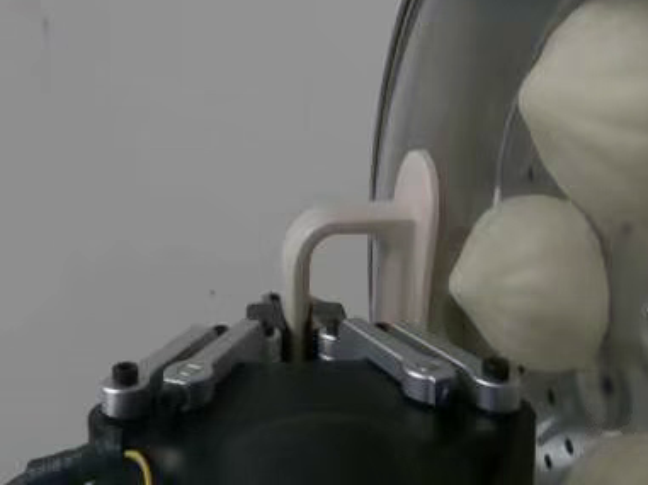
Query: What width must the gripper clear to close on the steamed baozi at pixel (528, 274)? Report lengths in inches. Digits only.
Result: 2.5
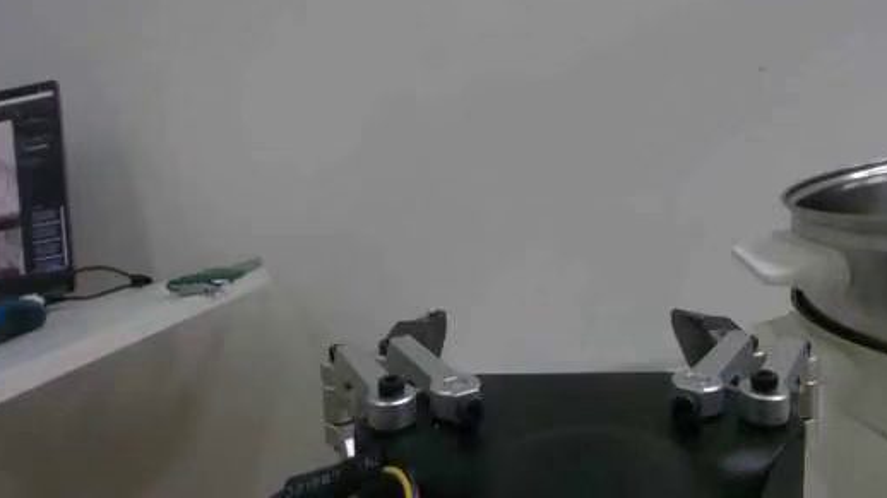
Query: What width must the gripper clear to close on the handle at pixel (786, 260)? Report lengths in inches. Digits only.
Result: 2.5
